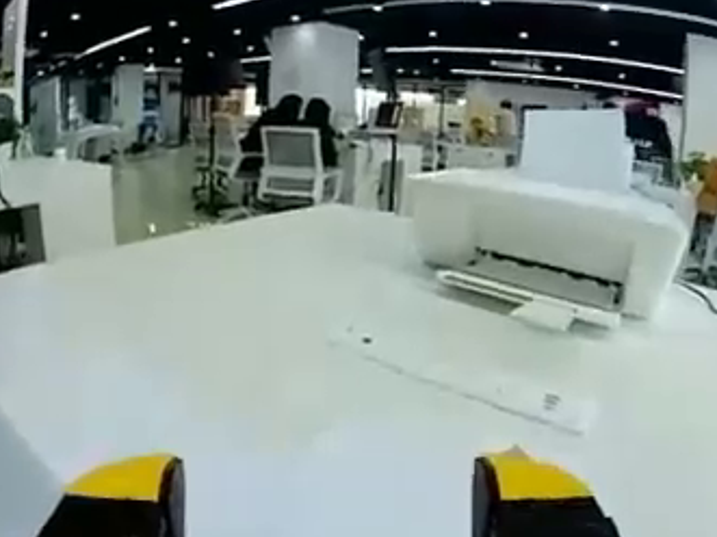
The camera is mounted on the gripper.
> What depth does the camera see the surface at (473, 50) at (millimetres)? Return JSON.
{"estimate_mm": 4951}
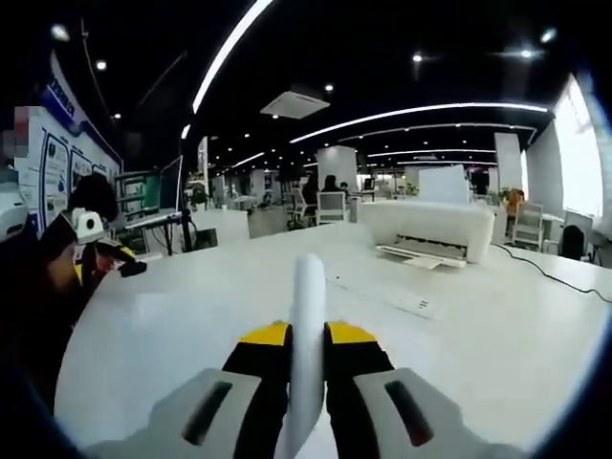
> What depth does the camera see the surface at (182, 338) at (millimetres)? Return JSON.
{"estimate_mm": 229}
